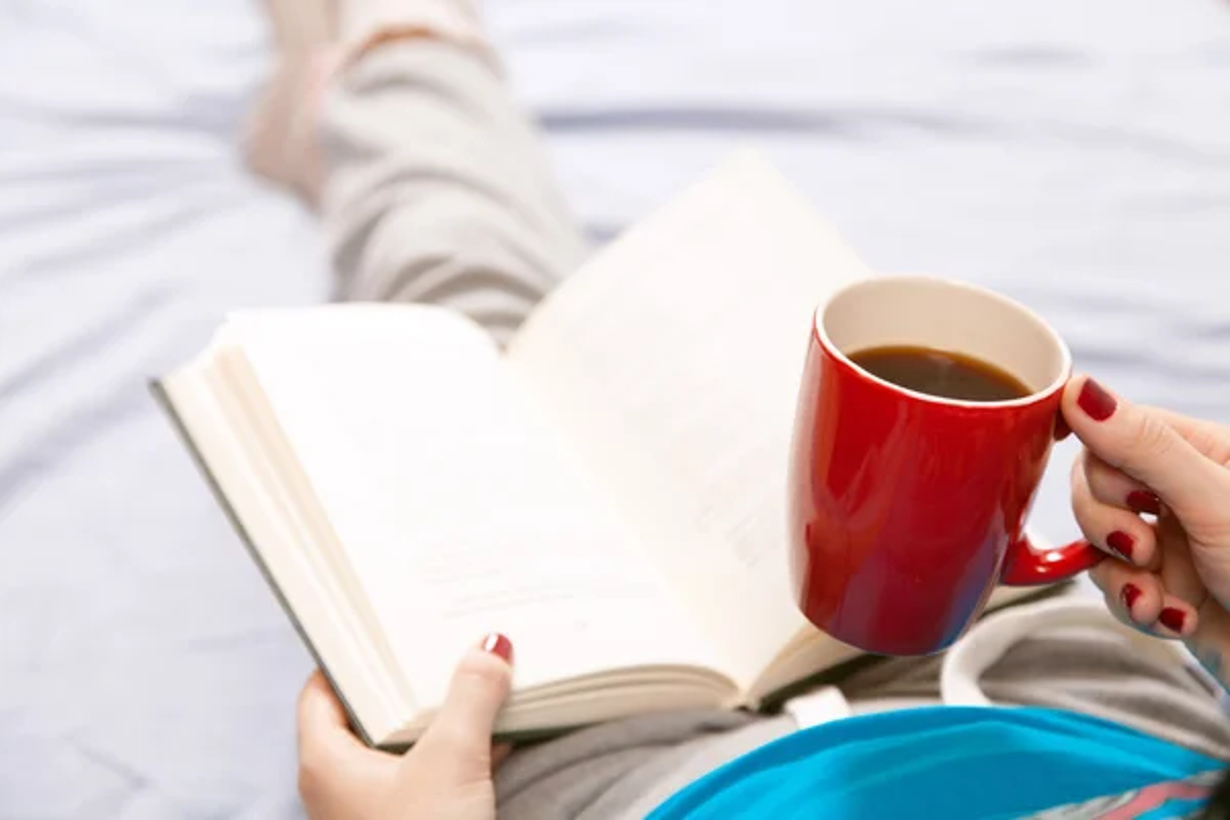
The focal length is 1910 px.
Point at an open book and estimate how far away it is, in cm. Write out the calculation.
Pixel: (538, 470)
Opposite edges: (249, 544), (790, 408)
Size in the image = sqrt((790 - 249)^2 + (544 - 408)^2) = 558 px
Actual size: about 21.3 cm
Depth = focal length * actual size / size in the image = 1910 * 21.3 / 558 = 72.9 cm
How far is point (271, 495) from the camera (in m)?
0.708
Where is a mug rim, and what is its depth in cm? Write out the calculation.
Pixel: (941, 398)
Opposite edges: (812, 318), (1071, 372)
Size in the image = sqrt((1071 - 812)^2 + (372 - 318)^2) = 265 px
Actual size: about 8.4 cm
Depth = focal length * actual size / size in the image = 1910 * 8.4 / 265 = 60.5 cm
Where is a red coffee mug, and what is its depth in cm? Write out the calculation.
Pixel: (921, 466)
Opposite edges: (892, 654), (946, 281)
Size in the image = sqrt((946 - 892)^2 + (654 - 281)^2) = 377 px
Actual size: about 12.3 cm
Depth = focal length * actual size / size in the image = 1910 * 12.3 / 377 = 62.3 cm
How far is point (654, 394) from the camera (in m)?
0.766
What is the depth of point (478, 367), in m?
0.791
